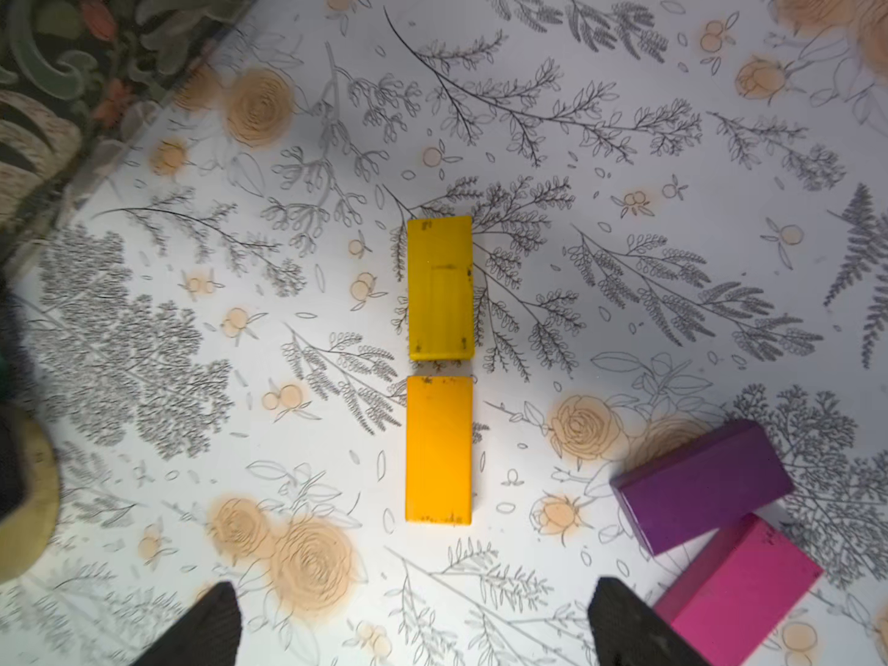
Distance from the claw tips to the purple block at (x=685, y=494) is estimated at 5.1 in.
Along the tool axis, the yellow block at (x=436, y=395) sits beyond the tool tip by 3.7 in.
